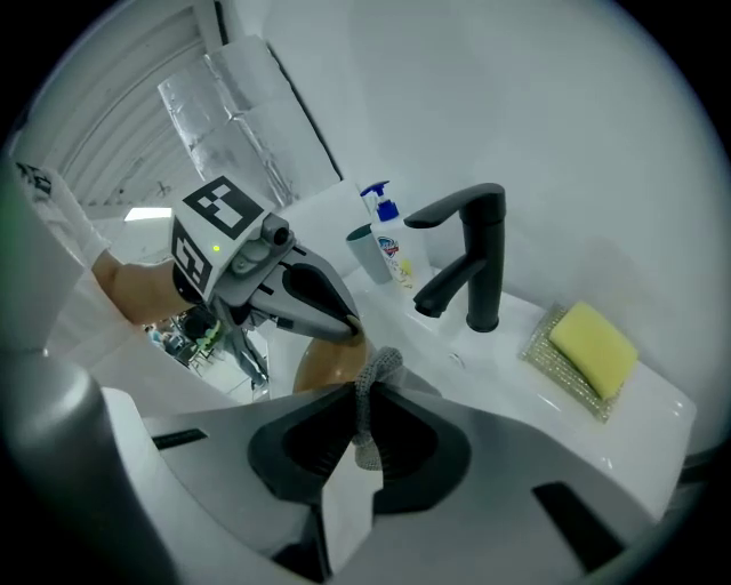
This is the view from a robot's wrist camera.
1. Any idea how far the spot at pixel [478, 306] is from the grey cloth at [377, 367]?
15.8 cm
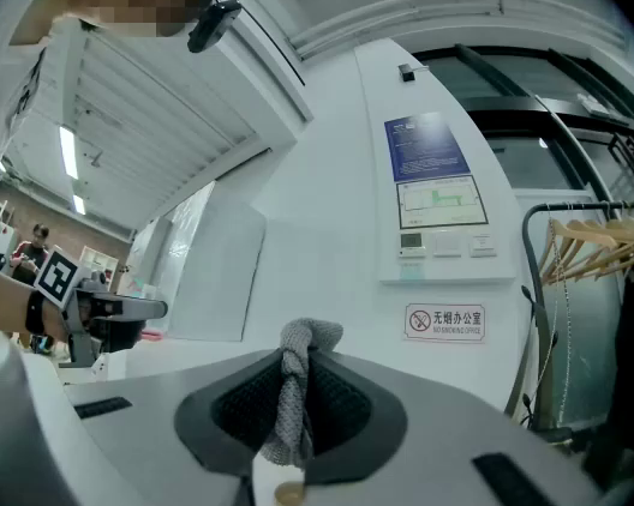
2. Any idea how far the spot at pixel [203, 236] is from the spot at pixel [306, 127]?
120.9 cm
